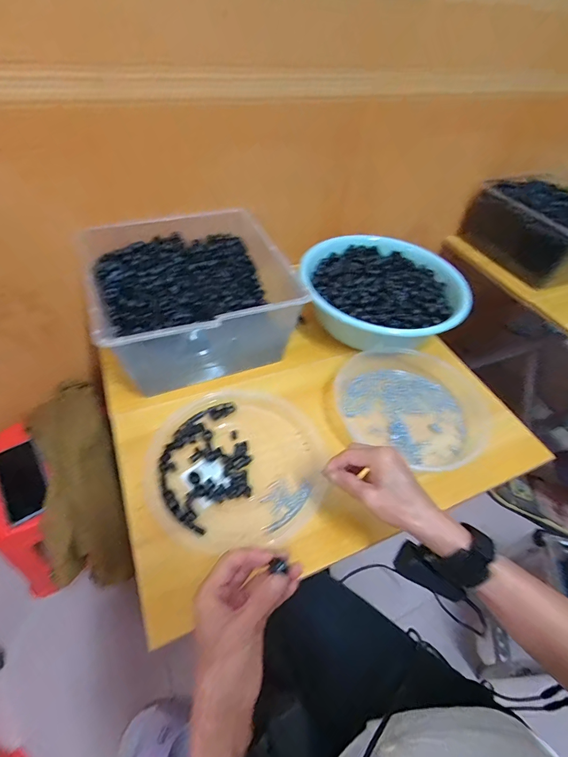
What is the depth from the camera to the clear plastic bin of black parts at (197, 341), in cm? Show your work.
Opposite edges: (91, 328), (309, 296)
Actual size across the line of sight ≈ 37.3 cm
Apparent size = √((309 − 91)² + (328 − 296)²) = 220 px
Focal length ≈ 370 px
Distance = focal length × actual size ÷ apparent size = 370 × 37.3 ÷ 220 = 62.7 cm
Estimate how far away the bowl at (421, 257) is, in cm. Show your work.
Opposite edges: (304, 286), (470, 286)
Actual size across the line of sight ≈ 31.8 cm
Apparent size = 470 − 304 = 166 px
Distance = focal length × actual size ÷ apparent size = 370 × 31.8 ÷ 166 = 70.9 cm
